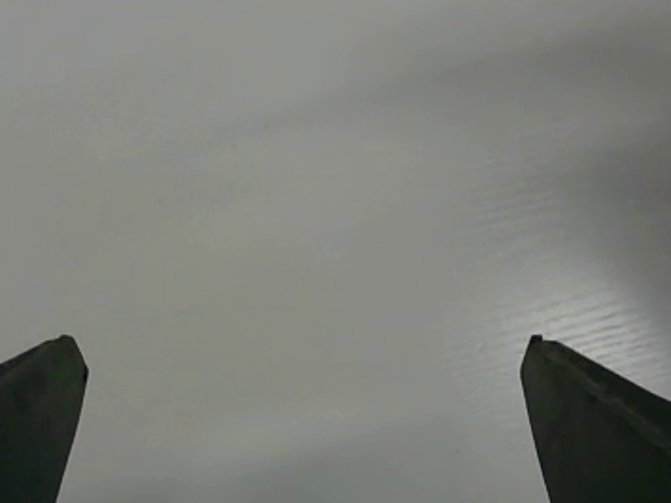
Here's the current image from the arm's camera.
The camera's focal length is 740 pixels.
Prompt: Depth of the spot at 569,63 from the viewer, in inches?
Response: About 12.6 in

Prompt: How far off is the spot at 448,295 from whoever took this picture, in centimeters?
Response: About 30.5 cm

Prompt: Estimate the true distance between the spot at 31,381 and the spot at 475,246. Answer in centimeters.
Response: About 21.4 cm

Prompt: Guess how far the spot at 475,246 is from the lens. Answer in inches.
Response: About 12.1 in

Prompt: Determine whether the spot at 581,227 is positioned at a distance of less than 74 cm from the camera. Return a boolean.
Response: True

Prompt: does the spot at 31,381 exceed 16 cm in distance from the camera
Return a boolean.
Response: False

